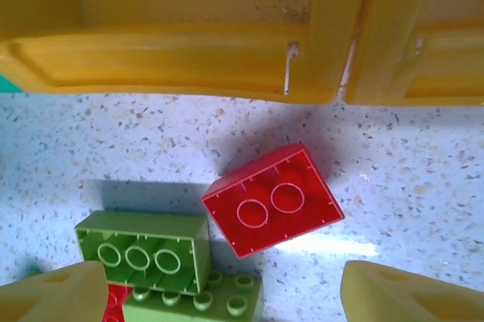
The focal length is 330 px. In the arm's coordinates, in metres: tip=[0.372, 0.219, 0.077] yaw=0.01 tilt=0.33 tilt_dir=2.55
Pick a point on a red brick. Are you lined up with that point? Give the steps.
Red brick: at (272, 200)
Going straight down, the gripper lands at: (251, 212)
Gap right in the picture ≈ 0.008 m
Gap up in the picture ≈ 0.006 m
Picture right, in the arm's axes = (cos(yaw), sin(yaw)) = (cos(0.01), sin(0.01)) = (1.000, 0.010)
Picture up, in the arm's axes = (-sin(yaw), cos(yaw)) = (-0.010, 1.000)
Move = gap right × picture right + gap up × picture up = 0.008 × (1.000, 0.010) + 0.006 × (-0.010, 1.000) = (0.008, 0.006) m
Goal = tip + move = (0.372, 0.219) + (0.008, 0.006) = (0.380, 0.225) m
Length of the move = √(0.008² + 0.006²) = 0.010 m
Lined up (within 0.02 m)? 0.010 < 0.02, so yes
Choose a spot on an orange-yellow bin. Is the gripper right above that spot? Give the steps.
Orange-yellow bin: at (175, 52)
Going straight down, the gripper lands at: (251, 212)
Gap right in the picture ≈ -0.020 m
Gap up in the picture ≈ 0.062 m
Picture right, in the arm's axes = (cos(yaw), sin(yaw)) = (cos(0.01), sin(0.01)) = (1.000, 0.010)
Picture up, in the arm's axes = (-sin(yaw), cos(yaw)) = (-0.010, 1.000)
Move = gap right × picture right + gap up × picture up = -0.020 × (1.000, 0.010) + 0.062 × (-0.010, 1.000) = (-0.021, 0.062) m
Goal = tip + move = (0.372, 0.219) + (-0.021, 0.062) = (0.351, 0.281) m
Length of the move = √((-0.021)² + 0.062²) = 0.065 m
Lined up (within 0.02 m)? 0.065 ≥ 0.02, so no
